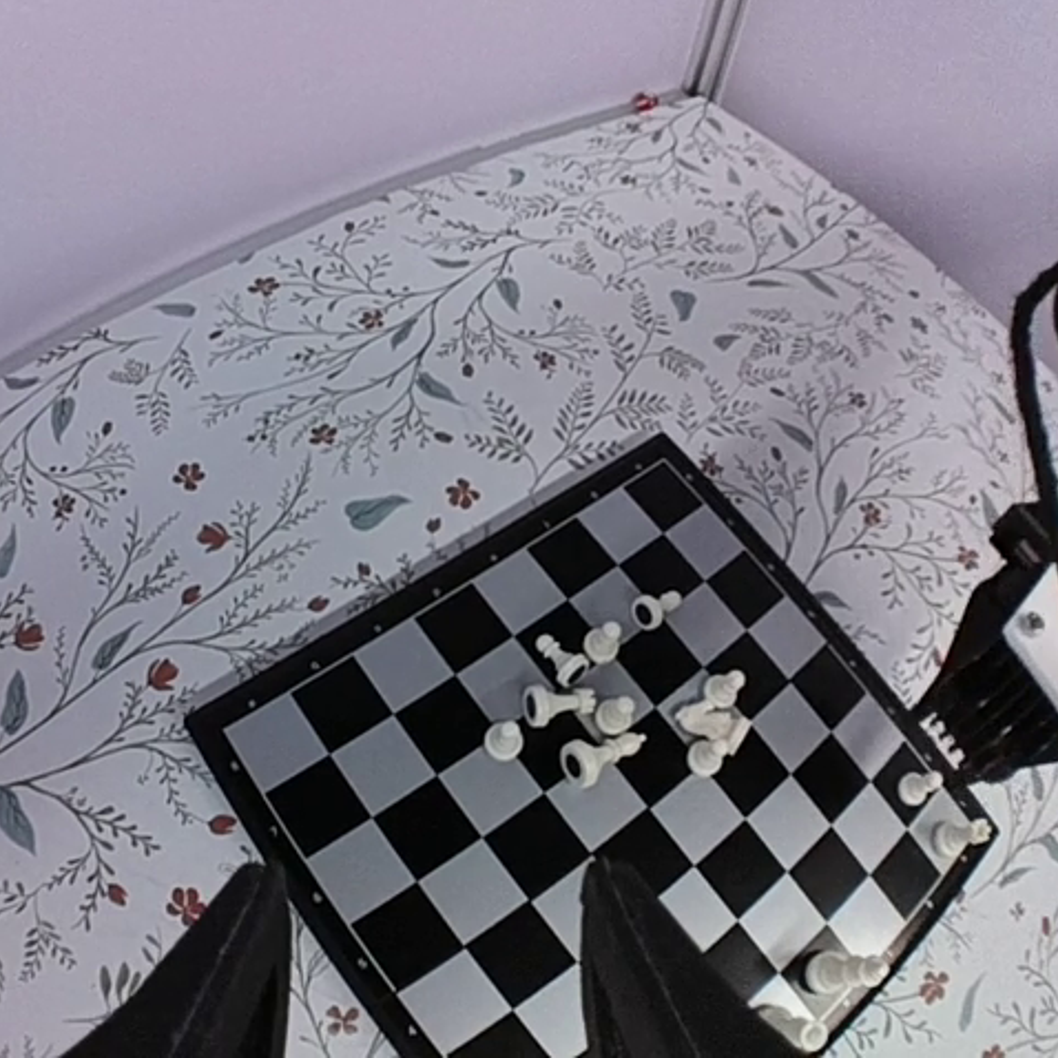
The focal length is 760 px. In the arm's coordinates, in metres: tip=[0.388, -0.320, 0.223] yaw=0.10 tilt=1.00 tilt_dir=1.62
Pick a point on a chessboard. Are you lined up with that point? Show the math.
Chessboard: pixel (432, 857)
Spot straight below the gripper: (401, 921)
Offset right in the picture ≈ 0.012 m
Offset up in the picture ≈ 0.026 m
Picture right, in the arm's axes = (cos(yaw), sin(yaw)) = (cos(0.10), sin(0.10)) = (0.995, 0.100)
Picture up, in the arm's axes = (-sin(yaw), cos(yaw)) = (-0.100, 0.995)
Move = offset right × picture right + offset up × picture up = 0.012 × (0.995, 0.100) + 0.026 × (-0.100, 0.995) = (0.009, 0.027) m
Goal = tip + move = (0.388, -0.320) + (0.009, 0.027) = (0.397, -0.293) m
Distance to move = √(0.009² + 0.027²) = 0.028 m
Lined up (within 0.02 m)? 0.028 ≥ 0.02, so no
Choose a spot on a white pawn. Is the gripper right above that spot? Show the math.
White pawn: pixel (955, 837)
Spot straight below the gripper: (401, 921)
Offset right in the picture ≈ 0.260 m
Offset up in the picture ≈ 0.010 m
Picture right, in the arm's axes = (cos(yaw), sin(yaw)) = (cos(0.10), sin(0.10)) = (0.995, 0.100)
Picture up, in the arm's axes = (-sin(yaw), cos(yaw)) = (-0.100, 0.995)
Move = offset right × picture right + offset up × picture up = 0.260 × (0.995, 0.100) + 0.010 × (-0.100, 0.995) = (0.258, 0.036) m
Goal = tip + move = (0.388, -0.320) + (0.258, 0.036) = (0.646, -0.284) m
Distance to move = √(0.258² + 0.036²) = 0.260 m
Lined up (within 0.02 m)? 0.260 ≥ 0.02, so no
